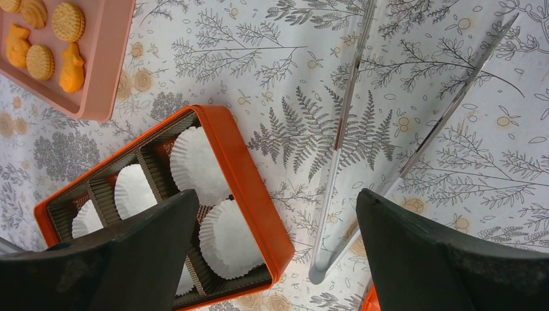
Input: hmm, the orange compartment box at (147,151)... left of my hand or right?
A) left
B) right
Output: A
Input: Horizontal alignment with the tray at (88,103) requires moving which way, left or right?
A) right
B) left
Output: B
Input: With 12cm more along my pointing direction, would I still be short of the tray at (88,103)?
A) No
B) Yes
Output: B
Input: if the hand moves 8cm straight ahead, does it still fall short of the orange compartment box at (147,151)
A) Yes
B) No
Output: A
